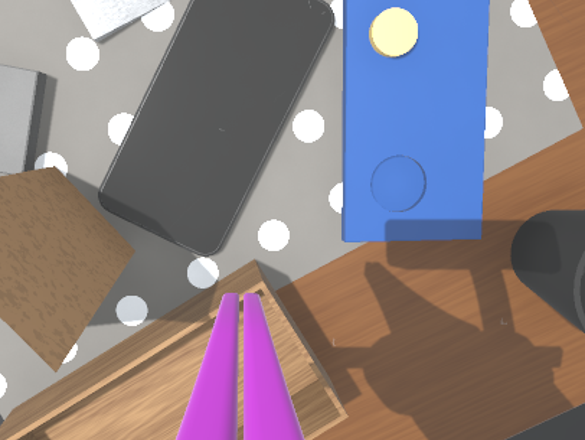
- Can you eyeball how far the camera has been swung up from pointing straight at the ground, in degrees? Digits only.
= 12
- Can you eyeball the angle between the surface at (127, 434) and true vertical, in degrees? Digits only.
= 90
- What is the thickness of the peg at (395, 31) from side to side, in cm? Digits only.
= 2.5
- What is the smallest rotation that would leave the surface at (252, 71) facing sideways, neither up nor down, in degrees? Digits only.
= 90
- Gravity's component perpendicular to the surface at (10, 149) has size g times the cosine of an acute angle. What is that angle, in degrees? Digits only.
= 0
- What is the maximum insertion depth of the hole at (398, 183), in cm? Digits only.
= 0.4
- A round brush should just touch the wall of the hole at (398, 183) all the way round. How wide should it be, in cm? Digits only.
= 3.2
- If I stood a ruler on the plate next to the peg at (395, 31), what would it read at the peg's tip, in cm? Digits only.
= 0.7
